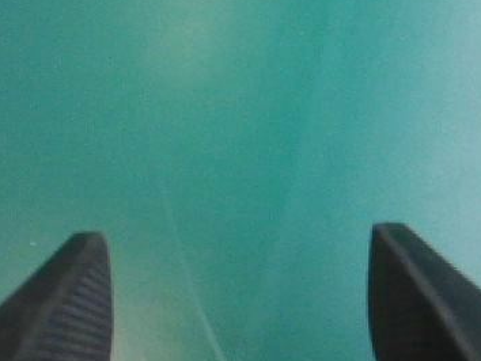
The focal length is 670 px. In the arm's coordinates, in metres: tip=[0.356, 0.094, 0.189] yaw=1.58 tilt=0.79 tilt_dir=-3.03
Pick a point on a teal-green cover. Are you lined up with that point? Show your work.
Teal-green cover: at (374, 11)
Going straight down, the gripper lands at: (277, 332)
Error right in the image ~ 0.046 m
Error up in the image ~ 0.119 m
Image right, in the arm's axes = (cos(yaw), sin(yaw)) = (cos(1.58), sin(1.58)) = (-0.009, 1.000)
Image up, in the arm's axes = (-sin(yaw), cos(yaw)) = (-1.000, -0.009)
Move = error right * image right + error up * image up = 0.046 * (-0.009, 1.000) + 0.119 * (-1.000, -0.009) = (-0.119, 0.045) m
Target = tip + move = (0.356, 0.094) + (-0.119, 0.045) = (0.237, 0.139) m
Length of the move = sqrt((-0.119)**2 + 0.045**2) = 0.127 m
Lined up (within 0.02 m)? 0.127 >= 0.02, so no
